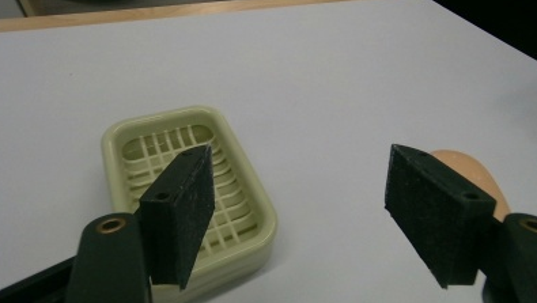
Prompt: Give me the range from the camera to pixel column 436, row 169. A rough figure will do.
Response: About 3 inches

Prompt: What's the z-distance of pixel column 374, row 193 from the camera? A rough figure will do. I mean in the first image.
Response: About 9 inches

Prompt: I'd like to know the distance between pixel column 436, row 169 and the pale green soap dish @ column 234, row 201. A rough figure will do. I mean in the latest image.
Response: About 5 inches

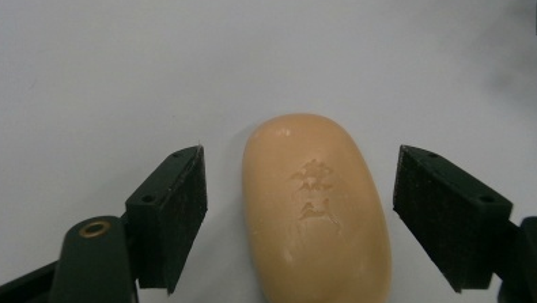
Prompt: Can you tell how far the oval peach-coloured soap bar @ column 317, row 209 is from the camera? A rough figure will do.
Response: About 5 inches

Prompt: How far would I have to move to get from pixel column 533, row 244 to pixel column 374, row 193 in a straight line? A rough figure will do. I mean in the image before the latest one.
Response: About 7 inches

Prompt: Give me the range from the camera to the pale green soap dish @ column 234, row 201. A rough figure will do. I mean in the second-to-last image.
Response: About 8 inches

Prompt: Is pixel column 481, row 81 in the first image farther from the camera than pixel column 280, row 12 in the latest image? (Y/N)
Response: Y

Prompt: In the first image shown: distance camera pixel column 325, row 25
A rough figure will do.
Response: About 16 inches

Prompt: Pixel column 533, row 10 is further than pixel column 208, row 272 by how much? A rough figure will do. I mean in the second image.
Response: About 4 inches

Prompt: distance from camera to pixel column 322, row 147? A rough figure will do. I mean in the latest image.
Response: About 5 inches

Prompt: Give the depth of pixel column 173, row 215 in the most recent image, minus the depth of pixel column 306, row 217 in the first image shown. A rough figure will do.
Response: -6 inches

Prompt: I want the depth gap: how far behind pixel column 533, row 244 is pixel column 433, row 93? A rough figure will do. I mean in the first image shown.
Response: About 11 inches

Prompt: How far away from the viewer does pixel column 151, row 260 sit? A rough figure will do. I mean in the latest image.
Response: About 3 inches

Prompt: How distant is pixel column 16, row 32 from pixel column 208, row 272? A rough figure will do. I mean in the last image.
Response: About 7 inches

